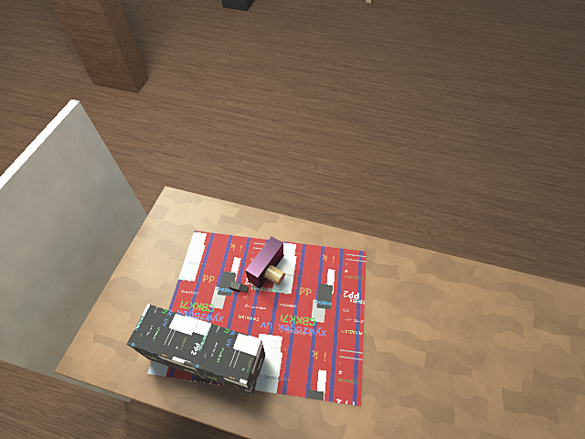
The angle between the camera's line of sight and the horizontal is 57°.
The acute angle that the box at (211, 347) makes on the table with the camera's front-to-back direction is 73°.
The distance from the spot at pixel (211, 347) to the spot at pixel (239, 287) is 8 inches.
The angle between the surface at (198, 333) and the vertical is 90°.
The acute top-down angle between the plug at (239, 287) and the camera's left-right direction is 17°.
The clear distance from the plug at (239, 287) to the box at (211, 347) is 4 inches.
